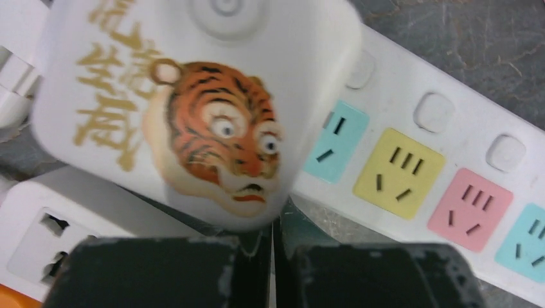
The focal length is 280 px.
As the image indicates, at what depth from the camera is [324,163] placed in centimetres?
12.1

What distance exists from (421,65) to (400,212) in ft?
0.217

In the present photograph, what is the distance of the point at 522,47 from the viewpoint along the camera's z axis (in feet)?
0.497

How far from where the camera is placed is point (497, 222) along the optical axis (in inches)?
5.27

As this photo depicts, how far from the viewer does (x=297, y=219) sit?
0.309ft

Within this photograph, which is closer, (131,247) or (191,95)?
(131,247)

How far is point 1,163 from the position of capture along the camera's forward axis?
138mm

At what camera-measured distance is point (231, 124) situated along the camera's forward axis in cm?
5.7

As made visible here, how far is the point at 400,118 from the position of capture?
12.1 cm

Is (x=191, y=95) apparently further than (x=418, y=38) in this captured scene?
No

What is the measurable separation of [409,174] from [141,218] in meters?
0.124

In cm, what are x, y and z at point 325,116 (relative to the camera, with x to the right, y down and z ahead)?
(1.1, -0.8, 6.1)

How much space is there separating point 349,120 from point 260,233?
6.4cm

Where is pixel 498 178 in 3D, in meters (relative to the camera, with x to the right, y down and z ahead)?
(0.104, 0.011, 0.130)

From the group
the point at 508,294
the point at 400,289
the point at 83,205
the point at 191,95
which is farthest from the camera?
the point at 508,294

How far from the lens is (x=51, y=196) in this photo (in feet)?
0.372

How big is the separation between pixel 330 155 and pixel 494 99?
0.358 ft

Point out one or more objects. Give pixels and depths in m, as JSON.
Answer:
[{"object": "white plug", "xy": [14, 80], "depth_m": 0.118}]
